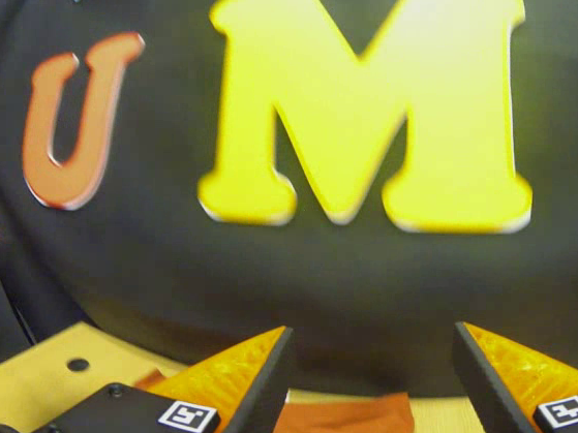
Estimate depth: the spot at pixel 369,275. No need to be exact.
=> roughly 33cm
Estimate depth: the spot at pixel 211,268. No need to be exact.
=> roughly 39cm
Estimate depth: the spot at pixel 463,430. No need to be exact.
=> roughly 34cm
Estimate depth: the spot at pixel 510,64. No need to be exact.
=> roughly 24cm
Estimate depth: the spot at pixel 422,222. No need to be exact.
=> roughly 30cm
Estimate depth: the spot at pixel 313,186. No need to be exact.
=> roughly 33cm
